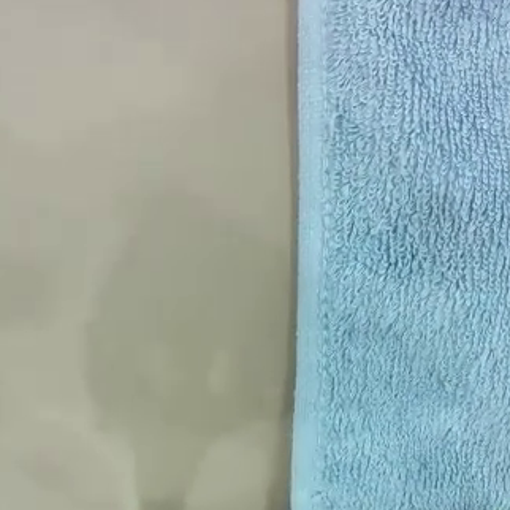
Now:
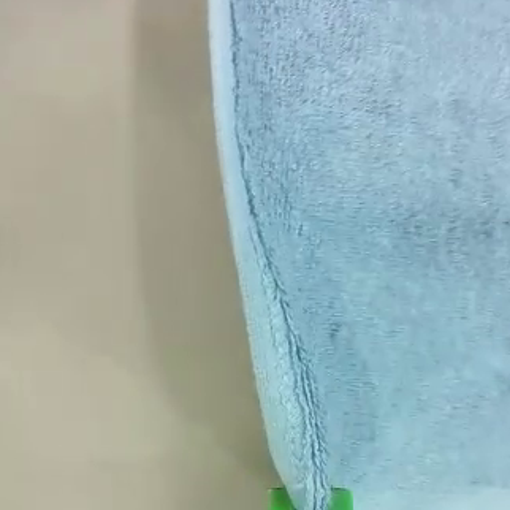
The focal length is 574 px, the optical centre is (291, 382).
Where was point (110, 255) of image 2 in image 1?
[178, 250]
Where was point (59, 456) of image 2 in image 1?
[121, 508]
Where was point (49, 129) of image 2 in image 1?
[91, 95]
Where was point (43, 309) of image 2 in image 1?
[92, 325]
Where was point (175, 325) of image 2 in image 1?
[266, 334]
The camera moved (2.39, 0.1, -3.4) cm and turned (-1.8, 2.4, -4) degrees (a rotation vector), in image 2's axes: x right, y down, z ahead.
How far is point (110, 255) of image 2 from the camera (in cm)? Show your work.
In image 1: (178, 250)
Lens distortion: too large to triangulate
Depth by eye ~ 15.7 cm
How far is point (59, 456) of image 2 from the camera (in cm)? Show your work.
In image 1: (121, 508)
Lens distortion: too large to triangulate
Depth by eye ~ 18.5 cm
